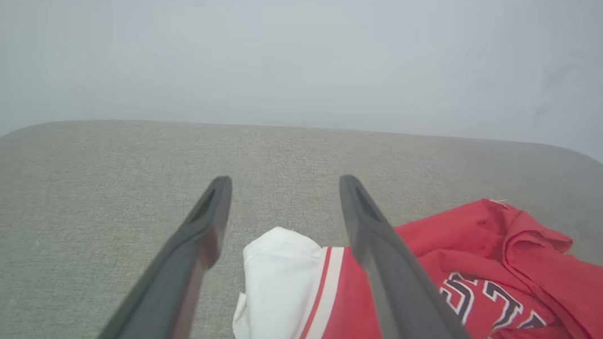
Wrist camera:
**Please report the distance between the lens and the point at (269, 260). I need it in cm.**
22.7

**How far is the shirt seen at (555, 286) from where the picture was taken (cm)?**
20.1

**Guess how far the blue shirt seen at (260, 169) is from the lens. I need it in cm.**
Blue shirt not found.

